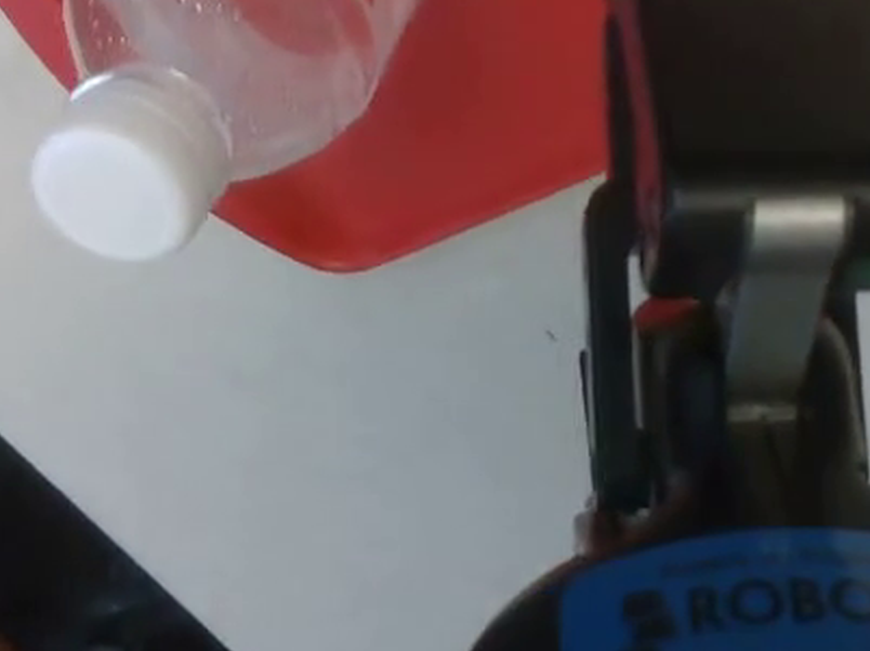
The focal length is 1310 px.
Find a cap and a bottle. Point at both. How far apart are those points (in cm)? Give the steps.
Cap: at (130, 171), depth ~ 24.0 cm
Bottle: at (241, 3), depth ~ 26.4 cm
Offset across the image ~ 4.0 cm
Depth offset = 26.4 - 24.0 = 2.4 cm
Distance = sqrt(offset across the image**2 + depth offset**2) = sqrt(4.0**2 + 2.4**2) = 4.7 cm
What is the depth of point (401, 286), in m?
0.546
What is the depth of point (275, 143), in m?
0.278
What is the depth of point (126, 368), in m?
0.608
